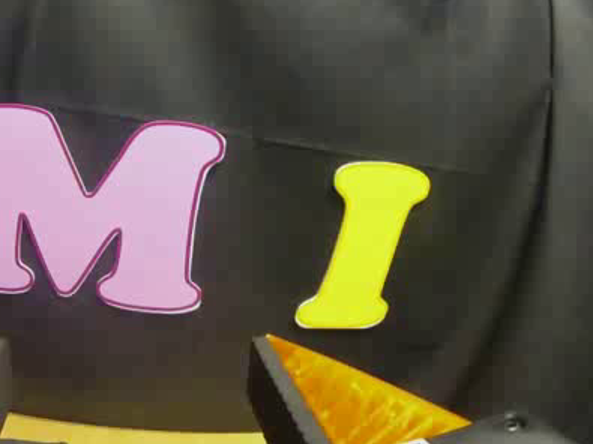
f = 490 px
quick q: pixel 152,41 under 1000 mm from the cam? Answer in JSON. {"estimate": true}
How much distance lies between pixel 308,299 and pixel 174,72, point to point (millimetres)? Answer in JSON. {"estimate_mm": 427}
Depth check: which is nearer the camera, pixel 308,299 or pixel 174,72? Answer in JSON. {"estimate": "pixel 174,72"}
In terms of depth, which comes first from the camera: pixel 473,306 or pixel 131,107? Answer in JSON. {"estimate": "pixel 131,107"}
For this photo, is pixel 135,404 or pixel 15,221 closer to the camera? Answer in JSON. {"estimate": "pixel 15,221"}
